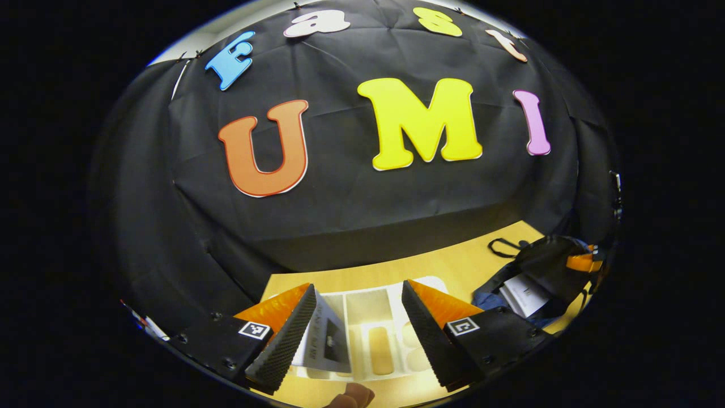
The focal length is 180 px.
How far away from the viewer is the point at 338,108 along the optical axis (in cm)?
41.0

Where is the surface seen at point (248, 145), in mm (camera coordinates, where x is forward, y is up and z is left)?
(415, 198, 325)

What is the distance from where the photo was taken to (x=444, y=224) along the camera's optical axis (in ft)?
1.800

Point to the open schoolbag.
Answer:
(552, 269)

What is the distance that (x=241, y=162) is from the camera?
1.408 ft

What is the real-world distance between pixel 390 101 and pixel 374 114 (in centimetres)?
6.3

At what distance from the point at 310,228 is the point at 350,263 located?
0.206 m

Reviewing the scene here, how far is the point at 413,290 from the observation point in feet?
0.390

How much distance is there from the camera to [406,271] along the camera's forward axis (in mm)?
524

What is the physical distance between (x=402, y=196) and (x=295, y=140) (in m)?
0.350

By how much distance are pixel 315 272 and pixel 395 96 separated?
685 mm

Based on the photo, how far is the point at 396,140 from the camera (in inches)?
17.73

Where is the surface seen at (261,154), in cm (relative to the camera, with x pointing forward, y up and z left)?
(43.3, 16.4, 28.3)

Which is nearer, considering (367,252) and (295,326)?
(295,326)

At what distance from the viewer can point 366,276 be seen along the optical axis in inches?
21.14

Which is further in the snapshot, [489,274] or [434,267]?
[434,267]

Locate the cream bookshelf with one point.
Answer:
(391, 323)

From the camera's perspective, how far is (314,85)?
37.6 centimetres
